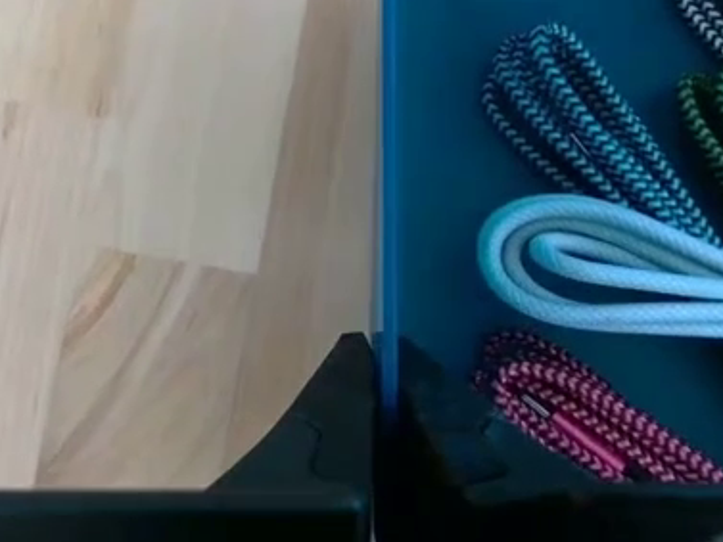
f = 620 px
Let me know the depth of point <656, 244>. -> approx. 13.2 centimeters
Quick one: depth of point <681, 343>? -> approx. 14.5 centimeters
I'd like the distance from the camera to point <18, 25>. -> approx. 15.6 centimeters
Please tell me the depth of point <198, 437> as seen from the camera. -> approx. 15.0 centimeters
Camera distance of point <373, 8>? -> approx. 15.8 centimeters
